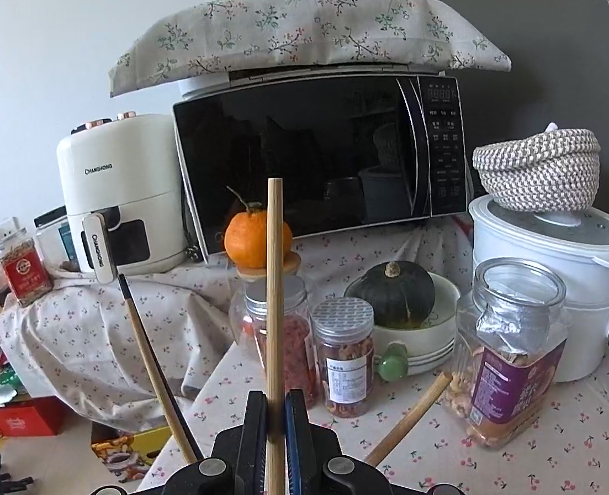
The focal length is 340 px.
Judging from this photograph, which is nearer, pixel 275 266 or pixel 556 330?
pixel 275 266

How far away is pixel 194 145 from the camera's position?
1.487 ft

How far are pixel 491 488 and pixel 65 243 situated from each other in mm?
805

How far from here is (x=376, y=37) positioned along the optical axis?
0.427 meters

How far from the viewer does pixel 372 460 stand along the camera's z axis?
10.9cm

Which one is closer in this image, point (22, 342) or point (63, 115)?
point (22, 342)

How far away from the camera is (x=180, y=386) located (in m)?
0.572

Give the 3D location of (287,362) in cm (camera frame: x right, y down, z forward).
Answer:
(-1.6, 11.2, 31.9)

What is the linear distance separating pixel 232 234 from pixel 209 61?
23.6 centimetres

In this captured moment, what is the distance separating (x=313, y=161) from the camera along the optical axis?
49.7 cm

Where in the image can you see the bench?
(580,478)

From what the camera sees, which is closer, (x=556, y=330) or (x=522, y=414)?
(x=556, y=330)

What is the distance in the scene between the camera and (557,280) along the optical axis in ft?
0.789

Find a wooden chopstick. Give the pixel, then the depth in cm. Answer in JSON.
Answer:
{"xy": [274, 312], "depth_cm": 13.1}

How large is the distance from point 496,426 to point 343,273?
0.379m

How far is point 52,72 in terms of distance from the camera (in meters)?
0.620

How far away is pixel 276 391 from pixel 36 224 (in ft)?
2.400

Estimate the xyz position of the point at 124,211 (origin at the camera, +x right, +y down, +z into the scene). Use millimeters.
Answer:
(-297, -71, 514)

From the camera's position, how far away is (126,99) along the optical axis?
27.20 inches
